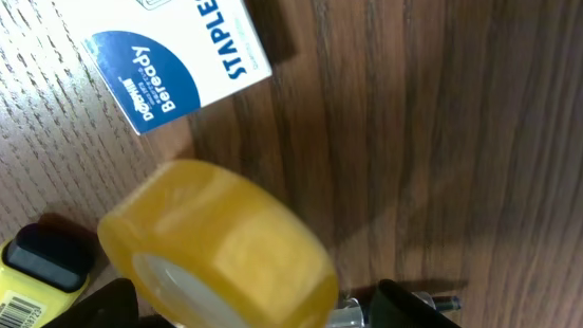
The move that takes the tool tip to the yellow highlighter at pixel (x=34, y=279), in its own frame, is 60 mm to the left, 4 mm up and 2 mm forward.
